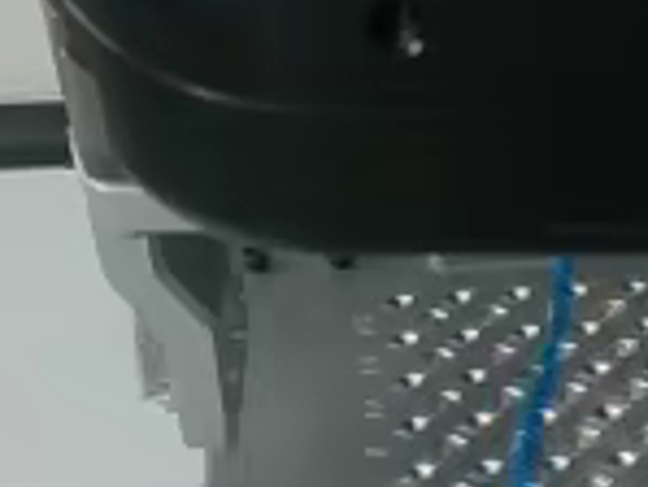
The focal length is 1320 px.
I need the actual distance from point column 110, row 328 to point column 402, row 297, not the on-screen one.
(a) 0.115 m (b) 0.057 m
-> a
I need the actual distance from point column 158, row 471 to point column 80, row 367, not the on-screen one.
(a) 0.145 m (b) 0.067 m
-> b
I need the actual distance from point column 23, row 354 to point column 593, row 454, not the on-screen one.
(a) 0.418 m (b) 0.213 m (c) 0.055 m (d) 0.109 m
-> b
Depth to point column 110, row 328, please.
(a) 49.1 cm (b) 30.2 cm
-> a
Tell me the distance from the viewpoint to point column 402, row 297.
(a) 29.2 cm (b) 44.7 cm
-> b
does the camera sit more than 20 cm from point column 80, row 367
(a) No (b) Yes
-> b
